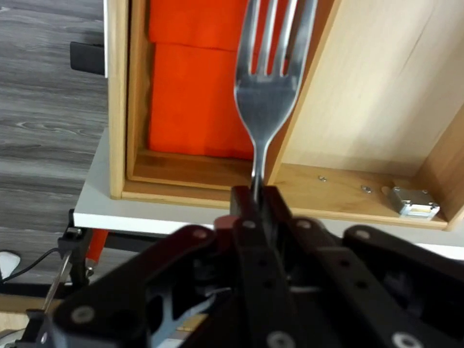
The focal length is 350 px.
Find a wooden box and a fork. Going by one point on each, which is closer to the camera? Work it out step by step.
Wooden box: pixel (391, 126), depth ≈ 40.6 cm
Fork: pixel (265, 91), depth ≈ 15.5 cm
Depths: 15.5 < 40.6
Closer to the camera: fork
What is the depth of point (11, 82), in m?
1.150
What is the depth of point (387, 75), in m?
0.367
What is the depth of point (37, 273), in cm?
173.1
